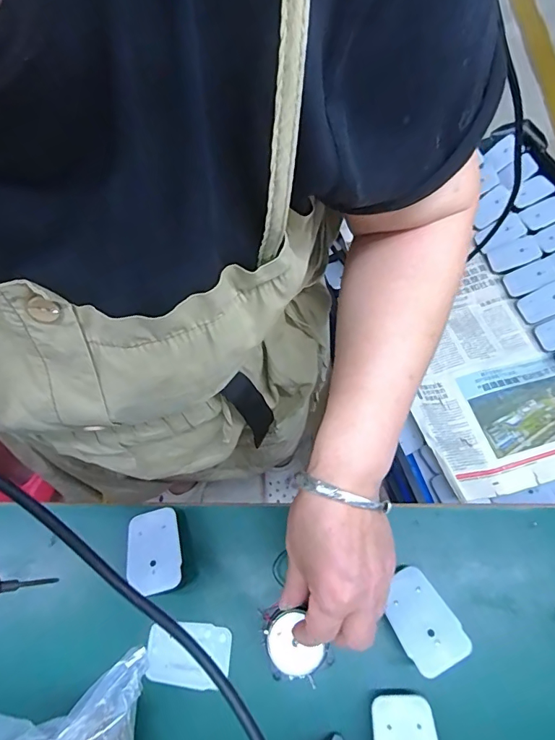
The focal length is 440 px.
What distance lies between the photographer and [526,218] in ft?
2.32

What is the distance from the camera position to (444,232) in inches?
10.67

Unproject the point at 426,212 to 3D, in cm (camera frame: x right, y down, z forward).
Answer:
(8.6, -9.2, 25.6)

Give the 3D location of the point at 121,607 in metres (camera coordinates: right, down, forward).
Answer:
(-0.157, 0.239, 0.444)

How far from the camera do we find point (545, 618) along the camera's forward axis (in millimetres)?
353

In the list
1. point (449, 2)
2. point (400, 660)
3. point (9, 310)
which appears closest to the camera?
point (449, 2)

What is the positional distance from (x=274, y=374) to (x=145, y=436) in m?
0.12

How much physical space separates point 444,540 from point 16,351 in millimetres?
365

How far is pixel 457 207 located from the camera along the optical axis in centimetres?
26.4

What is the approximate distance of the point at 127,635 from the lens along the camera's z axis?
43.5 cm

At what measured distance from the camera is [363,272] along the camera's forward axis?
0.985ft

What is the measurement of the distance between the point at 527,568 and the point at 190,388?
0.33 meters

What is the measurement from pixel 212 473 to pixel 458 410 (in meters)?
0.36

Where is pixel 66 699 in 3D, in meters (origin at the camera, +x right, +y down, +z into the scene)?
(-0.189, 0.295, 0.393)

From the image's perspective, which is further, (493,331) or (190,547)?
(493,331)

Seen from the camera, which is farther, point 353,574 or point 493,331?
point 493,331

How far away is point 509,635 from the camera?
13.88 inches

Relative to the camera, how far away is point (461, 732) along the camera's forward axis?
0.34m

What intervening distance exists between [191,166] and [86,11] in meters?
0.05

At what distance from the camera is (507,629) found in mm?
355

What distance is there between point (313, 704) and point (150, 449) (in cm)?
24.1

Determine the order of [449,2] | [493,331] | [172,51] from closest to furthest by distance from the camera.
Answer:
[172,51]
[449,2]
[493,331]

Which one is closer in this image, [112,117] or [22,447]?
[112,117]
